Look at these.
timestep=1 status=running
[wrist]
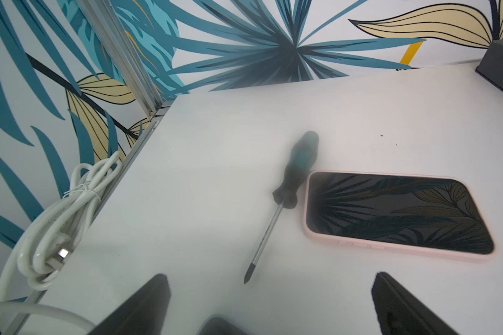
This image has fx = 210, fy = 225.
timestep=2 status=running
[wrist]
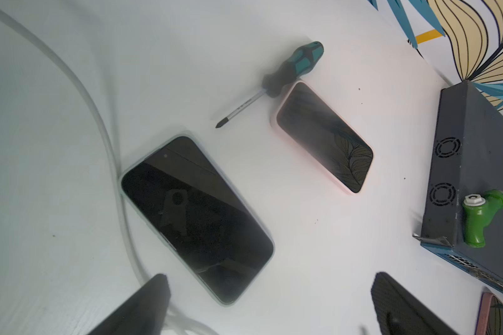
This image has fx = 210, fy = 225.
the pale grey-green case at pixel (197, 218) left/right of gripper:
Left.
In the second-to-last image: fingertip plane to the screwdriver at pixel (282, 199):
11 cm.
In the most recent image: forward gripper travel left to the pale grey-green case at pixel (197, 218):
9 cm.
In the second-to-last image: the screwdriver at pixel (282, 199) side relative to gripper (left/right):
Right.
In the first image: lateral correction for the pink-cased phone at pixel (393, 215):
11 cm to the right.
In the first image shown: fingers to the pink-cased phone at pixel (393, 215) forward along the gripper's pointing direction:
9 cm.
